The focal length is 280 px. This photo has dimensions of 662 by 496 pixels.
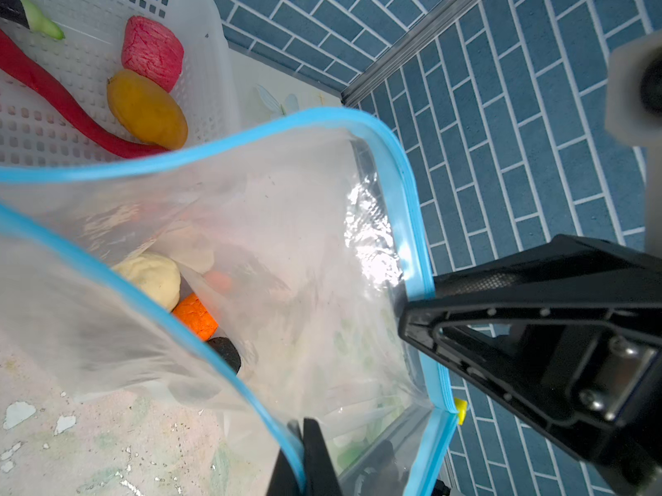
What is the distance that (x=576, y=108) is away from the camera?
526 mm

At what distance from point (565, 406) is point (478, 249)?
0.552 m

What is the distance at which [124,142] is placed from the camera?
0.298 m

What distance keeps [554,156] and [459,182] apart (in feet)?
0.488

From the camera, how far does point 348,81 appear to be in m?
0.748

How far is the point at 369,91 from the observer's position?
2.460ft

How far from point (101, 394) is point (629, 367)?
0.375 meters

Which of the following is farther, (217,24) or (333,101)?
(333,101)

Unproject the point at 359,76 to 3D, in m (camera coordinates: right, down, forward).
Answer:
(0.064, -0.397, 0.738)

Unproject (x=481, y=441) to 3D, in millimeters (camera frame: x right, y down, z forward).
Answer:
(338, 411, 641)

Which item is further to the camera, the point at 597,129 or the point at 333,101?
the point at 333,101

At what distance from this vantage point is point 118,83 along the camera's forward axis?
0.286 meters

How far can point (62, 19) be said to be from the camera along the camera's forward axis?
0.297 m

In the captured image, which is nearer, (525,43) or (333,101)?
(525,43)

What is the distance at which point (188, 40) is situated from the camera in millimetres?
341

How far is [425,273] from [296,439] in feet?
0.267

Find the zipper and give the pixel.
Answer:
[413, 240]

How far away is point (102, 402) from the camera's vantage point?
24.7 cm
